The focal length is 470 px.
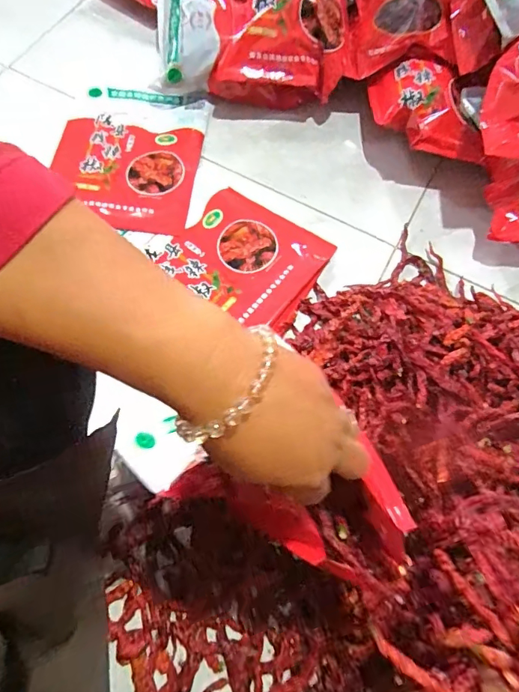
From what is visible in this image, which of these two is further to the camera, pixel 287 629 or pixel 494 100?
pixel 494 100

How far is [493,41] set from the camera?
0.689 metres

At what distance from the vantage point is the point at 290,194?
80.3 cm

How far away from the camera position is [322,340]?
64.5 cm

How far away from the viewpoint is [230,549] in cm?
59.4

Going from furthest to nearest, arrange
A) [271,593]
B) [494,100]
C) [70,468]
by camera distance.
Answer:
[494,100]
[271,593]
[70,468]

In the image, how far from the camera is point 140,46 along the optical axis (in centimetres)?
90.7

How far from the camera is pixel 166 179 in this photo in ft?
2.572

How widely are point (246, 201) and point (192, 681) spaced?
0.671 metres

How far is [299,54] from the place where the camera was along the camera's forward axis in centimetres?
75.4

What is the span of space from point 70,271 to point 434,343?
482mm

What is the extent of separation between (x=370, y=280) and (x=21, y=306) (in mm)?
604

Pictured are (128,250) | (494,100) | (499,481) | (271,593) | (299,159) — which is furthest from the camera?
(299,159)

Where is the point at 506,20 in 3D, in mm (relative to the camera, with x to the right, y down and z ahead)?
(354, -467, 646)

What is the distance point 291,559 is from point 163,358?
447mm

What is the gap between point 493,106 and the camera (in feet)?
2.095

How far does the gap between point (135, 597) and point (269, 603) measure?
159mm

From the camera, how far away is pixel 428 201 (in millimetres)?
779

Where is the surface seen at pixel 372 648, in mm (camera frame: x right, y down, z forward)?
(125, 331, 531)

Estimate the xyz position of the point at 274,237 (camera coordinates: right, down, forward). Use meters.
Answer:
(0.025, -0.176, 0.755)

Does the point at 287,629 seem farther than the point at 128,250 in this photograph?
Yes

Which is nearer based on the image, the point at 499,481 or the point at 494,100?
the point at 499,481

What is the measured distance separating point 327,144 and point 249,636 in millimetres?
764
